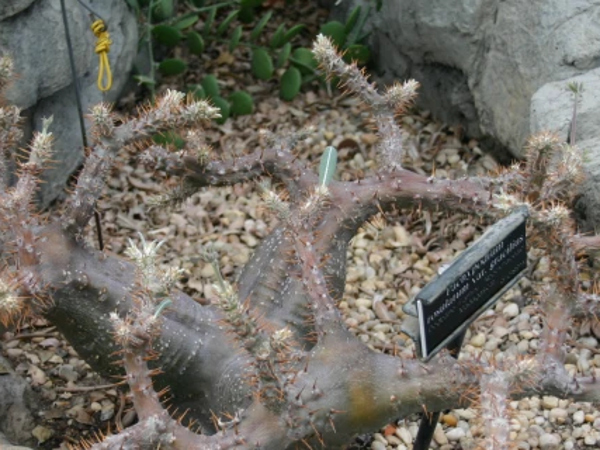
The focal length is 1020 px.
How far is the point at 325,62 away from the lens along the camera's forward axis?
2523 mm

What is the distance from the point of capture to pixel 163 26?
3882 millimetres

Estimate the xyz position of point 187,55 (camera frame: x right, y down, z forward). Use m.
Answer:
(-0.47, -0.70, 4.28)

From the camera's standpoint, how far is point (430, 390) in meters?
2.04

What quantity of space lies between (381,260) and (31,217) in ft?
4.41

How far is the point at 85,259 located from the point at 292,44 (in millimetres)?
2218

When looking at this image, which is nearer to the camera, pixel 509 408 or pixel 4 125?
pixel 509 408

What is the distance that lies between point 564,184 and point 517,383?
514 millimetres

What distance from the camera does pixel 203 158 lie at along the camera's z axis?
2.57m

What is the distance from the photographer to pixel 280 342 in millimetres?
1871

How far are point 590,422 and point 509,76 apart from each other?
1253 millimetres

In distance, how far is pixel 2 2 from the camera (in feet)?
10.2

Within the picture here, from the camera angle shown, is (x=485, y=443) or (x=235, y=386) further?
(x=235, y=386)

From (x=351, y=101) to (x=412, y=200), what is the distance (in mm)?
1666

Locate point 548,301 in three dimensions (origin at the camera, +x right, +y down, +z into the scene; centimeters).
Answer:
(54, 17, 224)

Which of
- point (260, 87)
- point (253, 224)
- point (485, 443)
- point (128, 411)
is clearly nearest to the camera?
point (485, 443)

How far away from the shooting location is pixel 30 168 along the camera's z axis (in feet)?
7.57

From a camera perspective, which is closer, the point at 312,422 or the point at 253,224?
the point at 312,422

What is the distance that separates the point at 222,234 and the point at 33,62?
832 mm

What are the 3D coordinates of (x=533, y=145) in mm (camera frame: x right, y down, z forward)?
(530, -180, 2345)

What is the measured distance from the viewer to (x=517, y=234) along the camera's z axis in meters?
2.13

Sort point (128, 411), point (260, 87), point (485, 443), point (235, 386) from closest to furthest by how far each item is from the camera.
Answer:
point (485, 443), point (235, 386), point (128, 411), point (260, 87)

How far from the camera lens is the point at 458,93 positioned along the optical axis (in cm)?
381
